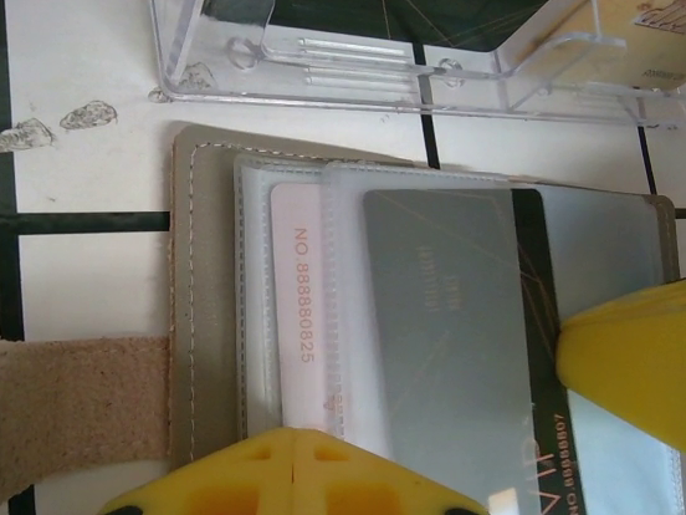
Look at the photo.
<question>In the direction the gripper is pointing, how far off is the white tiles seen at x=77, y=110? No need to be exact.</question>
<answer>0.03 m</answer>
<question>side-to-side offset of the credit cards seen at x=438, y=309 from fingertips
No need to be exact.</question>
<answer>0.03 m to the right</answer>
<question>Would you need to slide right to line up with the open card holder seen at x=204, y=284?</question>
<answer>no</answer>
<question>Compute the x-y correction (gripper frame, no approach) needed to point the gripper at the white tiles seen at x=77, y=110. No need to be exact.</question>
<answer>0.04 m to the left / 0.06 m up</answer>
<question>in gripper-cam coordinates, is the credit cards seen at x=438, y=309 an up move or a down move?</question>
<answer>up</answer>
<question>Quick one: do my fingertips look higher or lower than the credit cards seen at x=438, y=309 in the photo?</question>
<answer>lower</answer>
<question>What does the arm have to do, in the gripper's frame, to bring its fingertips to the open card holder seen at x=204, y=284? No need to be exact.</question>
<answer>0.02 m to the left / 0.03 m up / 0.01 m forward</answer>
